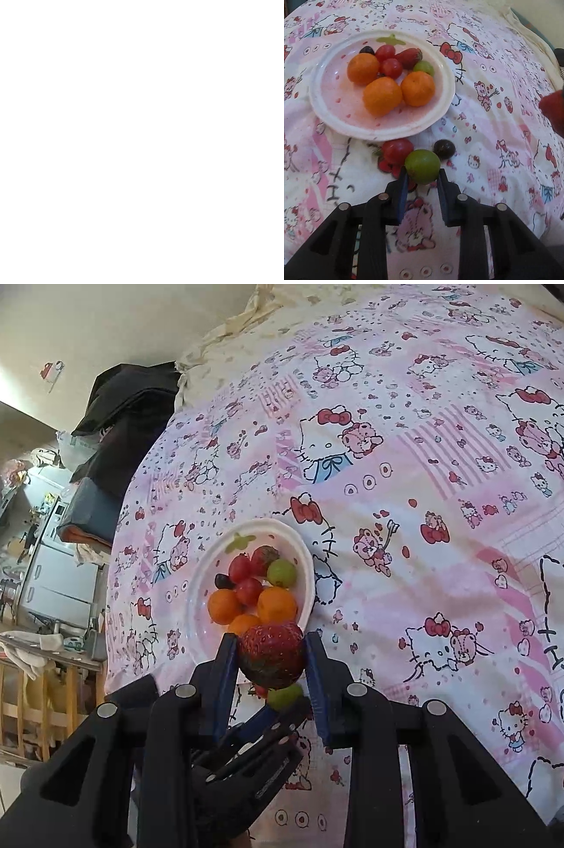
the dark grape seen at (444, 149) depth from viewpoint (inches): 5.8
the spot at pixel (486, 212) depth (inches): 2.5
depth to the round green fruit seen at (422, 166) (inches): 4.1
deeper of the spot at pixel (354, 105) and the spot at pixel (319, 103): spot at pixel (354, 105)
